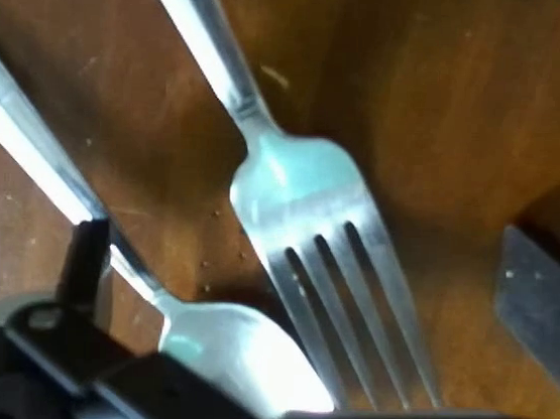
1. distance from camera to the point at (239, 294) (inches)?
6.8 in.
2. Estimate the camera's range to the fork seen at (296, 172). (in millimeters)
159 mm.
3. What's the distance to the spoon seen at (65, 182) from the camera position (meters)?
0.160 m.
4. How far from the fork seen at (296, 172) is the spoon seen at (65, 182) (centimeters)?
5.1 cm.
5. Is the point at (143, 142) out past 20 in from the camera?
No.
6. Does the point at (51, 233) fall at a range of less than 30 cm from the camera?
Yes.
